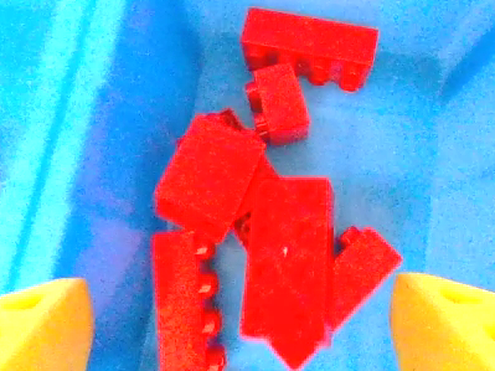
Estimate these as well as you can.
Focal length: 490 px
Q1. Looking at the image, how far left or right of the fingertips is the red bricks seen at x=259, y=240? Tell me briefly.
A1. 0.9 cm to the right, roughly.

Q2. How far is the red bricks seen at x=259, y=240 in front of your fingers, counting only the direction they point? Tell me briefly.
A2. About 8.4 cm.

